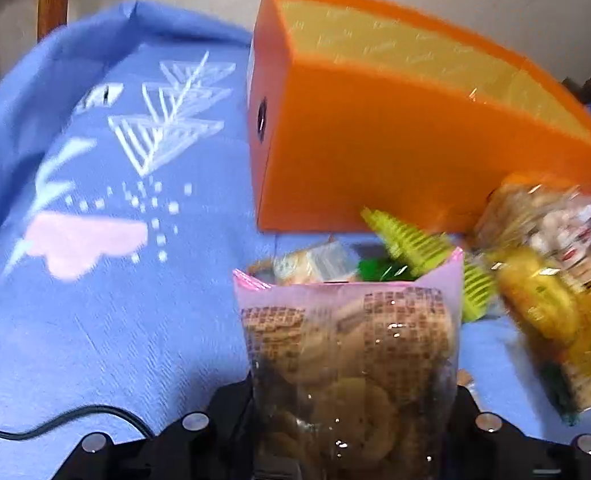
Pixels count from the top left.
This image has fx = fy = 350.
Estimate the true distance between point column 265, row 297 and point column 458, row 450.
69 millimeters.
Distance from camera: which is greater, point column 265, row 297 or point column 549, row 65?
Point column 549, row 65.
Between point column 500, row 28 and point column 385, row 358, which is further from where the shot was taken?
Point column 500, row 28.
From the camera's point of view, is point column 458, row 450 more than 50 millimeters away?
Yep.
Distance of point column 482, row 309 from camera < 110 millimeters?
Nope.
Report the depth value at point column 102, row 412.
136 millimeters.
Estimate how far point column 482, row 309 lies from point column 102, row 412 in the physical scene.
191 millimeters.
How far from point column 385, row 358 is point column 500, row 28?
579 millimeters.
